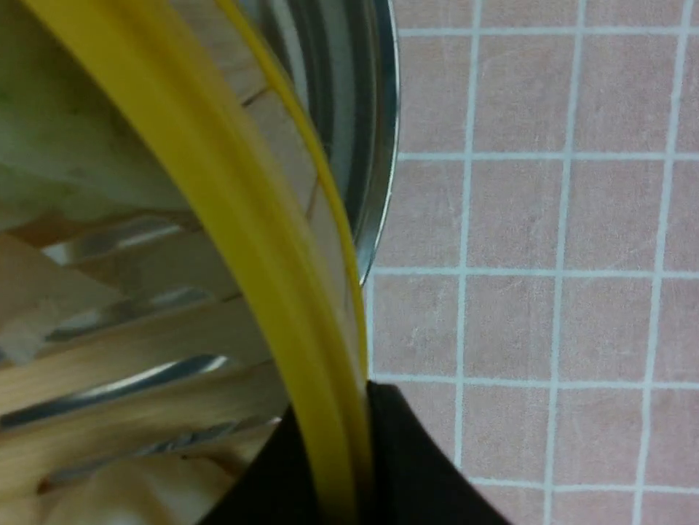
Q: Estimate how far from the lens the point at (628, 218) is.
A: Maybe 27.1 centimetres.
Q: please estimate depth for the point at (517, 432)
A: About 28.5 centimetres.
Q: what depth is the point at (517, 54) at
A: Close to 26.4 centimetres.
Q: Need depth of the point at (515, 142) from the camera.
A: It's roughly 26.9 centimetres from the lens.
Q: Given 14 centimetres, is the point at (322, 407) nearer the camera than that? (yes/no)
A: Yes
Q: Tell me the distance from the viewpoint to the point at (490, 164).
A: Roughly 27.0 centimetres.
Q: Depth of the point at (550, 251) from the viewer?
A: Around 27.4 centimetres.
